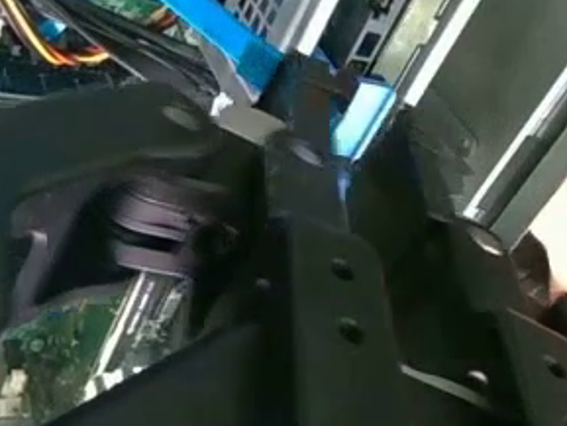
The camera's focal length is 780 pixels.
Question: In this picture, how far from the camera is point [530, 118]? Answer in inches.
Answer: That's 9.6 inches.

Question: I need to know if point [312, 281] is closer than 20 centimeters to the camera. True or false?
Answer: True

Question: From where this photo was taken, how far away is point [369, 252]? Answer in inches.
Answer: 3.8 inches from the camera.

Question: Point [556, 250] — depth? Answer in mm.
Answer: Approximately 590 millimeters.

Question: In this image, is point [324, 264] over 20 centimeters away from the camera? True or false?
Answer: False

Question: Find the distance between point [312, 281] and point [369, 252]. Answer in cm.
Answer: Somewhere around 1.3 centimeters.

